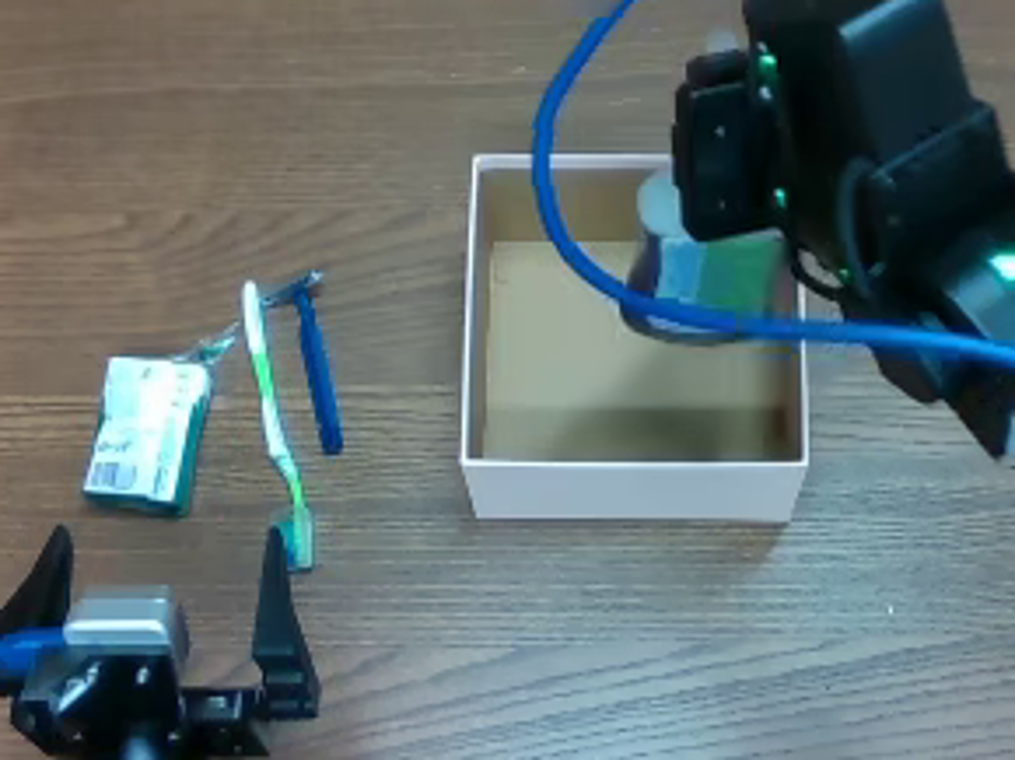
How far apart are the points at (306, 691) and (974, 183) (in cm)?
38.0
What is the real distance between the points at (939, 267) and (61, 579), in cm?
46.0
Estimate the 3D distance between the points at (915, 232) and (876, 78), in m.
0.06
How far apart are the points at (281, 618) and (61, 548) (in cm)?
12.0
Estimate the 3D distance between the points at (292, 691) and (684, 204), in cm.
28.2
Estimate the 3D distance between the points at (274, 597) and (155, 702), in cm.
6.8
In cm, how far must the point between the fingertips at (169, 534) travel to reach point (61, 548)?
4.9
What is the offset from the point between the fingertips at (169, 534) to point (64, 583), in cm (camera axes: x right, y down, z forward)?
-4.8, 2.3, -0.4
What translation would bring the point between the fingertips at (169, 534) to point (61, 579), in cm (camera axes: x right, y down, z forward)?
-4.9, 2.1, -0.6
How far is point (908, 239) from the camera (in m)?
0.53
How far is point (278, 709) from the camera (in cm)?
74.4
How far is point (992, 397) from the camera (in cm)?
49.3
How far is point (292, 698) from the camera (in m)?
0.73
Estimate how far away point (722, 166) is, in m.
0.64
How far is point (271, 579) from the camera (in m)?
0.73
